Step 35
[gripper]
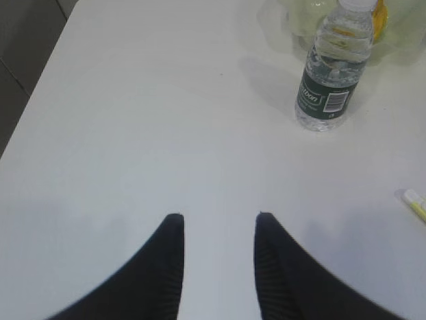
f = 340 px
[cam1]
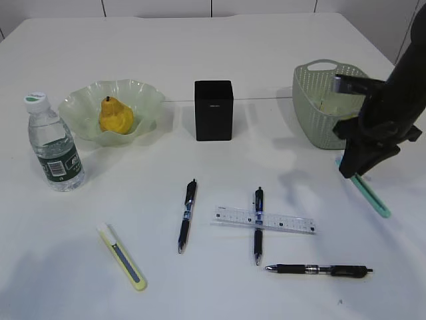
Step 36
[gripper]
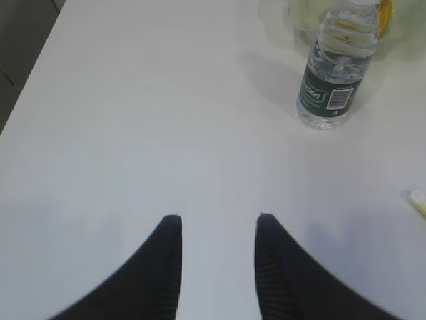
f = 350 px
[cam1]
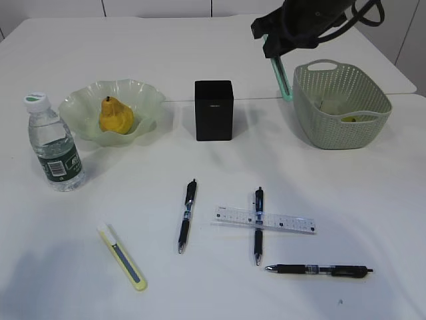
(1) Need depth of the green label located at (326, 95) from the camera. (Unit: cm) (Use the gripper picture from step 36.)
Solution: 35.8 cm
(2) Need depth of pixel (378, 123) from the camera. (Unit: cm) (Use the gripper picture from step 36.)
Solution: 41.3 cm
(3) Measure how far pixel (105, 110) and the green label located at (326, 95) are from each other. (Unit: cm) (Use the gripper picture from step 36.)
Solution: 26.4 cm
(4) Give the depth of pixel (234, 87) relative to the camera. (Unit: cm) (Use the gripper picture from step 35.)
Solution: 45.5 cm
